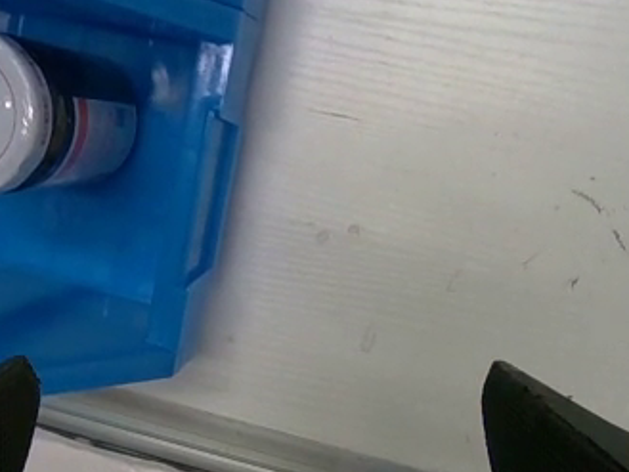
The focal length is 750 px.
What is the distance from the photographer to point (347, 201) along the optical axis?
0.346 m

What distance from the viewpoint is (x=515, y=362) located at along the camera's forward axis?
0.343 meters

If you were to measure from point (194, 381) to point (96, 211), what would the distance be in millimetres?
97

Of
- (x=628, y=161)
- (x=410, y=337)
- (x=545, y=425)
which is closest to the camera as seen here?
(x=545, y=425)

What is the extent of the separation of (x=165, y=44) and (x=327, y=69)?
0.247 feet

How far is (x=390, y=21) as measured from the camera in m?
0.334

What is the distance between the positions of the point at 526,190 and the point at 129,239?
187mm

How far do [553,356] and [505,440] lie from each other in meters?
0.223

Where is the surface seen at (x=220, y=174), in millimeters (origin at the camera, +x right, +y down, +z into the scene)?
(-40, -26, 321)

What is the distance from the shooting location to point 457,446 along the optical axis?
1.153 feet

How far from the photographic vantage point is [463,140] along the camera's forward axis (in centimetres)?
33.5

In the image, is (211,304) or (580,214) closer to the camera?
(580,214)

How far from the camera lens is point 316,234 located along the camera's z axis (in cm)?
35.0

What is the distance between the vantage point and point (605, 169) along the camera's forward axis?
32.7 cm

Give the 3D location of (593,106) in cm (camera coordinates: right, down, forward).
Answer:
(11.8, -5.5, 32.5)

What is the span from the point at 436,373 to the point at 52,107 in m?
0.203

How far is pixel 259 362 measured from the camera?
0.363 m

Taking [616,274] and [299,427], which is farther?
[299,427]

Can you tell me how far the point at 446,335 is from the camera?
34.6 centimetres

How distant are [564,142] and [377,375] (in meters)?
0.134

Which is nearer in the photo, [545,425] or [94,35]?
[545,425]

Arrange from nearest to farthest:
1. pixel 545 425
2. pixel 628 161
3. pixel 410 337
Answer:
1. pixel 545 425
2. pixel 628 161
3. pixel 410 337

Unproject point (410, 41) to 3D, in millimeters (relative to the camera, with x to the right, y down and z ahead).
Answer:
(41, -84, 334)
